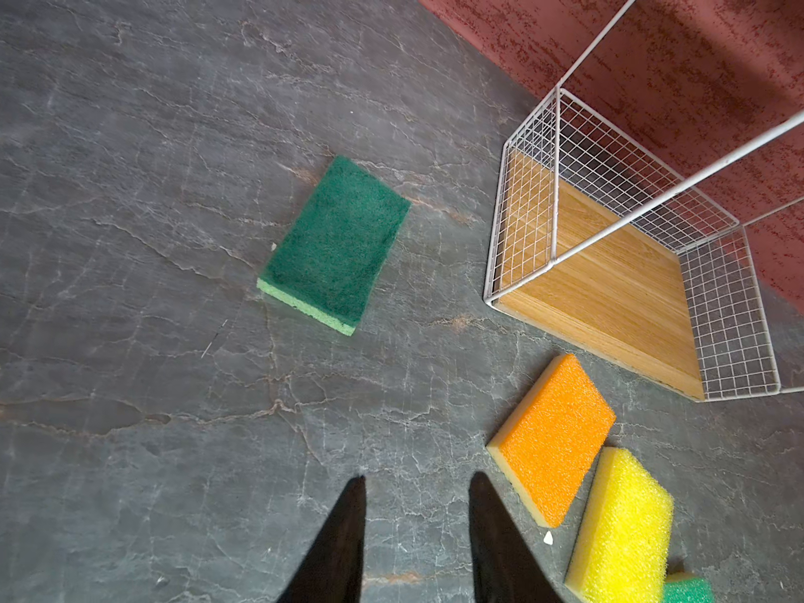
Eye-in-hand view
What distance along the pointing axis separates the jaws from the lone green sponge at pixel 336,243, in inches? 6.7
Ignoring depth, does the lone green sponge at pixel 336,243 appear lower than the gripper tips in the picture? no
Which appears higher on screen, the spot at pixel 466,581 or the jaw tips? the jaw tips
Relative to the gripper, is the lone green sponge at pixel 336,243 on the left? yes
